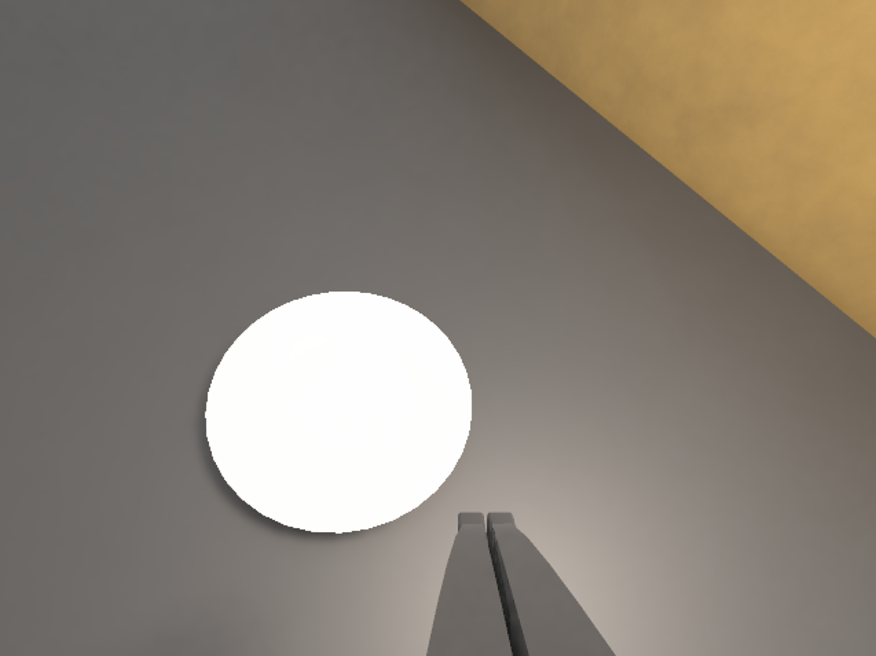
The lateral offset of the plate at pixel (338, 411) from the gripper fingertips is 8.4 centimetres left.
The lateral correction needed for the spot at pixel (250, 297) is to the left.
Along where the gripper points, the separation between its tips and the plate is 20.6 centimetres.
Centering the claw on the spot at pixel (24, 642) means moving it 21.6 centimetres left and 11.2 centimetres down.
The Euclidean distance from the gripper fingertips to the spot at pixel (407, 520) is 19.5 centimetres.
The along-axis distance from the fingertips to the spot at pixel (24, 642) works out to 10.7 centimetres.
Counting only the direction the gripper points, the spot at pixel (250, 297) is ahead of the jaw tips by 25.8 centimetres.
